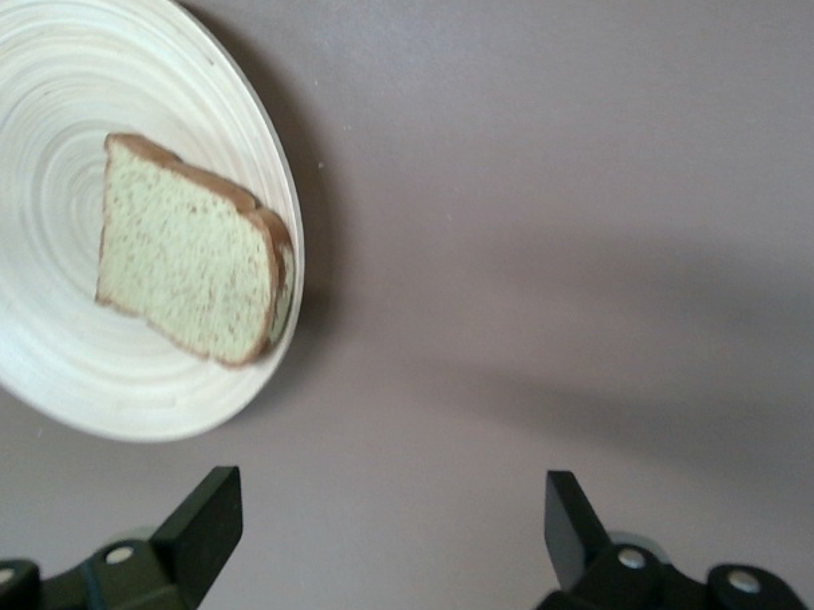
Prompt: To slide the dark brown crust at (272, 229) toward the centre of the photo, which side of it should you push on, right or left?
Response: Left.

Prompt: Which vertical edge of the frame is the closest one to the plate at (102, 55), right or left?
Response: Left.

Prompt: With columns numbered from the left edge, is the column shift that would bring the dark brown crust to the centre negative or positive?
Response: Positive.

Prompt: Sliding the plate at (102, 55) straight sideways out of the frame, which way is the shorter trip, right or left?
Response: Left.

